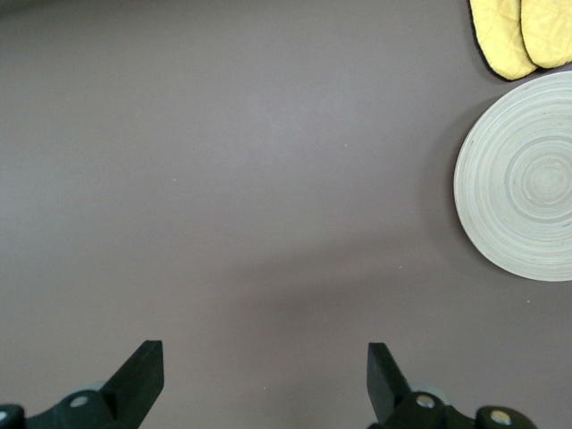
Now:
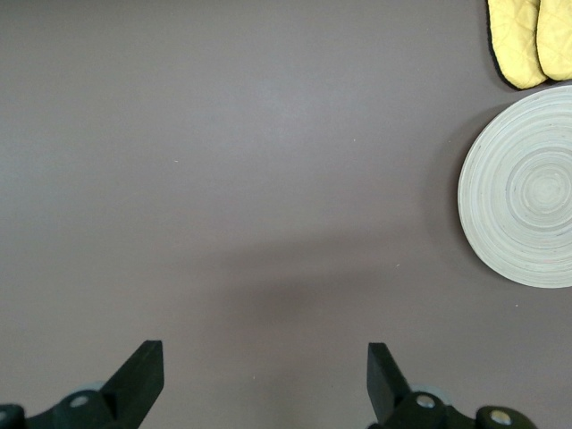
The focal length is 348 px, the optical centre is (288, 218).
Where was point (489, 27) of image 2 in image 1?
[472, 21]
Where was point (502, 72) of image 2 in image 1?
[490, 65]
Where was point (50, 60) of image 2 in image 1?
[50, 93]
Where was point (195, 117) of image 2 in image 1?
[188, 135]
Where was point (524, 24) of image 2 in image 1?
[507, 15]
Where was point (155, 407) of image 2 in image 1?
[169, 421]
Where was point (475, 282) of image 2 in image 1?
[481, 280]
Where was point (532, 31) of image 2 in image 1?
[516, 21]
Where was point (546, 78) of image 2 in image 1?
[536, 67]
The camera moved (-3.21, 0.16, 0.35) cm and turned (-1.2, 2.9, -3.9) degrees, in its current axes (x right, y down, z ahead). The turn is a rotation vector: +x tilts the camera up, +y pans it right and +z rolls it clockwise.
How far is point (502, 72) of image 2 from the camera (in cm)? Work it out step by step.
In image 1: (490, 65)
Lens distortion: small
Without the rotation = (490, 65) rotated by (1.2, -2.9, 3.9) degrees = (479, 74)
Shift in x = 479 - 502 = -23 px
Pixels from centre = 479 - 288 = 191 px
Depth = (focal length * move right - pixels from centre * move ahead) / shift = (348 * (-3.21) - 191 * 0.35) / (-23) = (-1117.08 - 66.85) / (-23) = -1183.93 / (-23) = 51.5 cm
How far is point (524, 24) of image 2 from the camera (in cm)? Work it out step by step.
In image 1: (507, 15)
Lens distortion: small
Without the rotation = (507, 15) rotated by (1.2, -2.9, 3.9) degrees = (499, 26)
Shift in x = 499 - 524 = -25 px
Pixels from centre = 499 - 288 = 211 px
Depth = (focal length * move right - pixels from centre * move ahead) / shift = (348 * (-3.21) - 211 * 0.35) / (-25) = (-1117.08 - 73.85) / (-25) = -1190.93 / (-25) = 47.6 cm
